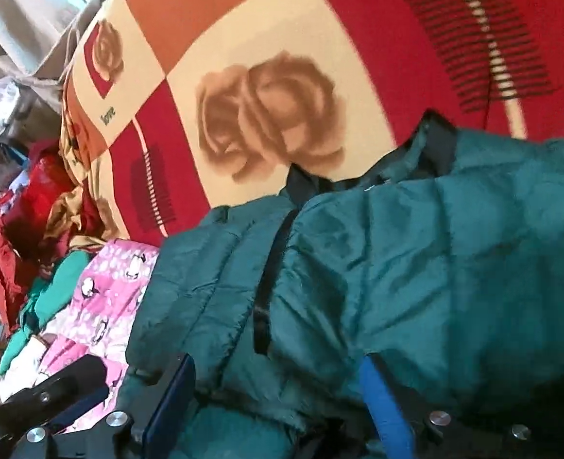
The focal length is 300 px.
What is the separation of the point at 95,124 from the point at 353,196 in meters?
0.597

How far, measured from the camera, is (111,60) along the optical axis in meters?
0.419

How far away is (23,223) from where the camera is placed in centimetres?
53.9

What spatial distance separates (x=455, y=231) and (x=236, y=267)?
166 millimetres

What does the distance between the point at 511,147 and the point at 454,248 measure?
0.124 meters

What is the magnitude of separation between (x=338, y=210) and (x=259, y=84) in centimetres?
20.4

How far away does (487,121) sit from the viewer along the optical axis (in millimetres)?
205

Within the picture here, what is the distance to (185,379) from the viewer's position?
97 millimetres

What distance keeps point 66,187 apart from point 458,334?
84.4 cm

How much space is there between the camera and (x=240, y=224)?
29.1cm

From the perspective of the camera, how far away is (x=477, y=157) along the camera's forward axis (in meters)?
0.193

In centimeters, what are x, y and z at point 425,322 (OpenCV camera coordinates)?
(6.5, 3.9, 11.8)

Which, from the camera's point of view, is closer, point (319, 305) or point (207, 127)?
point (319, 305)

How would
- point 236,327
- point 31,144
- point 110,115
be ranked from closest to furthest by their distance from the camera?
point 236,327, point 110,115, point 31,144

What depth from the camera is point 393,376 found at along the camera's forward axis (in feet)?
0.296

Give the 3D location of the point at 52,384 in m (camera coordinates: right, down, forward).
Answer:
(-0.112, 0.069, 0.098)

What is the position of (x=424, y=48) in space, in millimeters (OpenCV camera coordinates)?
(127, -169, 213)

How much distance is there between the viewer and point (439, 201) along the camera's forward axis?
0.526 feet

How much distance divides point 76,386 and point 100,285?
1.481 ft

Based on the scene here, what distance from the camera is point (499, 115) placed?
0.648ft

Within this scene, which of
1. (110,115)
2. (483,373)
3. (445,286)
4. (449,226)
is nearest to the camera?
(483,373)

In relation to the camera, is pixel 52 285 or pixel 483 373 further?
pixel 52 285

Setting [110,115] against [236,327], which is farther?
[110,115]
